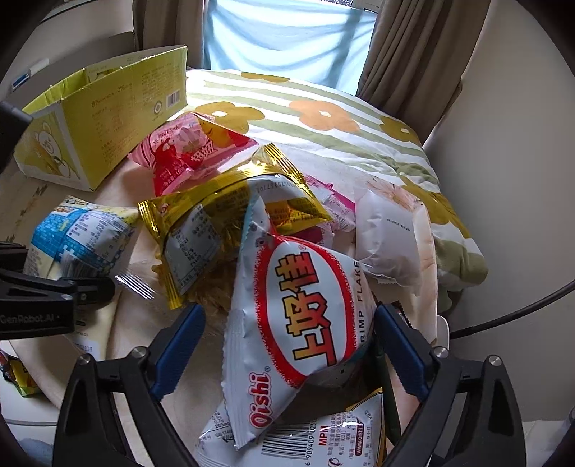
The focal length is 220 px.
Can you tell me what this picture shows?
Black gripper fingers reach towards a pile of colourful snack packets on a table, with a yellow box, a flower-patterned cloth and a curtained window behind them.

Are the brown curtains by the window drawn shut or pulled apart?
The brown curtains are pulled apart.

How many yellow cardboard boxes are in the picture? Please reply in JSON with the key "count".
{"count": 1}

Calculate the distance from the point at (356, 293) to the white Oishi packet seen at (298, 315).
0.029 m

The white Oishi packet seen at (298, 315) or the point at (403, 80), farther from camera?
the point at (403, 80)

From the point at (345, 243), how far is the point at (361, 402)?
0.144 m

